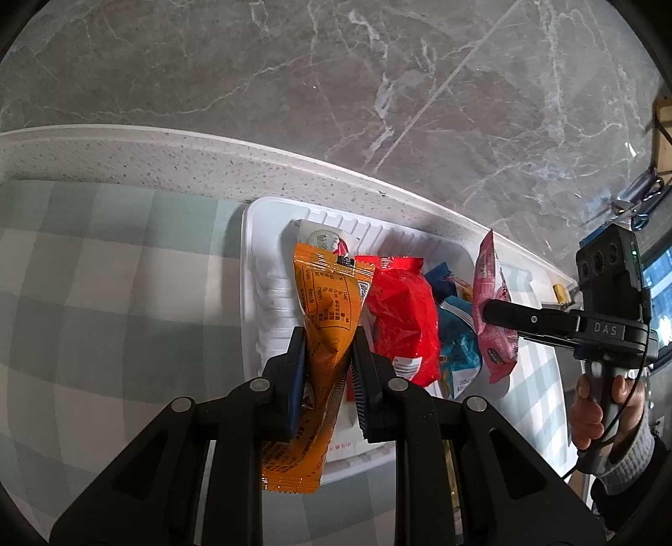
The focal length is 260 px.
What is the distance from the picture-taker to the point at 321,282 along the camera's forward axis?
110 mm

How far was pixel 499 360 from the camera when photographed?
0.507 ft

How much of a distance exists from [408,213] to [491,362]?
0.16m

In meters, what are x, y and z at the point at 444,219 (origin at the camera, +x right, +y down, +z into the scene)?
(0.129, -0.058, 0.266)

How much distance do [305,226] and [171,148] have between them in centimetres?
11.9

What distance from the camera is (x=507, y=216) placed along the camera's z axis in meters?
0.30

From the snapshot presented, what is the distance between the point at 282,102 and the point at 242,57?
4.4 centimetres

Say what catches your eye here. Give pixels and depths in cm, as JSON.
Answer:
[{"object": "orange packet", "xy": [328, 303], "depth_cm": 10.5}, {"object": "grey marble floor", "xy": [294, 85], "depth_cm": 13.8}, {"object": "pale green checked cloth", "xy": [106, 273], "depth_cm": 13.0}, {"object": "red packet", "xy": [403, 318], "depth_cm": 17.5}]

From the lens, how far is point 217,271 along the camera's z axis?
0.17 m

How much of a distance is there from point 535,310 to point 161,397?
24.7cm

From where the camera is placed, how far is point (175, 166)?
15.9 cm

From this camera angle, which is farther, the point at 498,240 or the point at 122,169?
the point at 498,240

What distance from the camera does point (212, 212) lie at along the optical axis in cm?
19.0

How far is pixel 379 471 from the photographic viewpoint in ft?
0.49

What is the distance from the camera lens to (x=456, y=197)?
256 mm

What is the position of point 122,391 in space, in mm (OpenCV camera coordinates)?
(-120, 70, 104)

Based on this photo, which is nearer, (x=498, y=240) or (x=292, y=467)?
(x=292, y=467)

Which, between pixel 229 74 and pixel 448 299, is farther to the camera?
pixel 448 299
